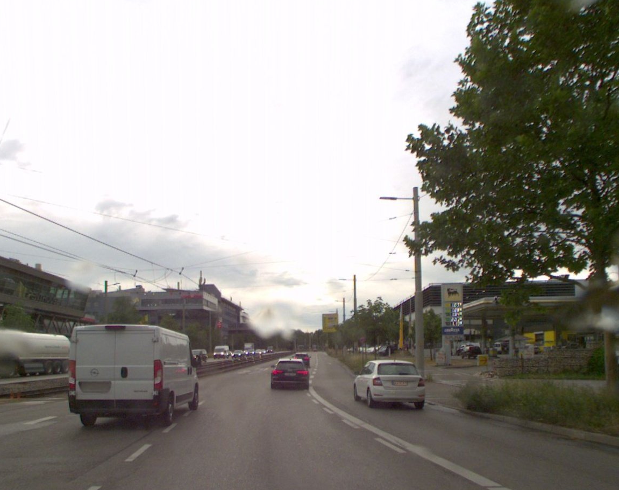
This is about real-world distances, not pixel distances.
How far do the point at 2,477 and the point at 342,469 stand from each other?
4525 millimetres

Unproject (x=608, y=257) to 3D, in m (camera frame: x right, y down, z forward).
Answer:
(6.40, 0.39, 12.22)

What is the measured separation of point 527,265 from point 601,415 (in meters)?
3.94

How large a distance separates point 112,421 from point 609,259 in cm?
1131

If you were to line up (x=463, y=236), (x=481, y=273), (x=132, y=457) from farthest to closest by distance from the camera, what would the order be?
(x=481, y=273), (x=463, y=236), (x=132, y=457)

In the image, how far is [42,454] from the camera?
301 inches

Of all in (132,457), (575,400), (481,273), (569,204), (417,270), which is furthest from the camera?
(417,270)

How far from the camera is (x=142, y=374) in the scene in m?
9.80

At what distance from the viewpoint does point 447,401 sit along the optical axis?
1804cm

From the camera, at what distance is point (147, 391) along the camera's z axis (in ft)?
32.0

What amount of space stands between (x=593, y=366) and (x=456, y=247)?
87.4ft

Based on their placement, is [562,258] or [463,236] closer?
[562,258]

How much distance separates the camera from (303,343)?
22.9 meters

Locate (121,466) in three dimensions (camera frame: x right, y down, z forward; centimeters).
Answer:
(-270, 310, 682)

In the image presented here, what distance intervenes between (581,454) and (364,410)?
7.11 m

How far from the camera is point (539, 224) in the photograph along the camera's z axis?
11463 mm

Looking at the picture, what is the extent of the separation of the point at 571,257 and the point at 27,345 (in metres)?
36.3

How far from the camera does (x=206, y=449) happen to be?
27.4 ft

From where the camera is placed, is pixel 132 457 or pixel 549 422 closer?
pixel 132 457

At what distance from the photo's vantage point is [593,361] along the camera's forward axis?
34.9m

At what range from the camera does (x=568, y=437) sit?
1036cm

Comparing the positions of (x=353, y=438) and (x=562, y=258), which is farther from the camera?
(x=562, y=258)

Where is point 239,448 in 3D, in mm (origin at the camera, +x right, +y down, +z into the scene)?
(-1233, 3445, 8466)
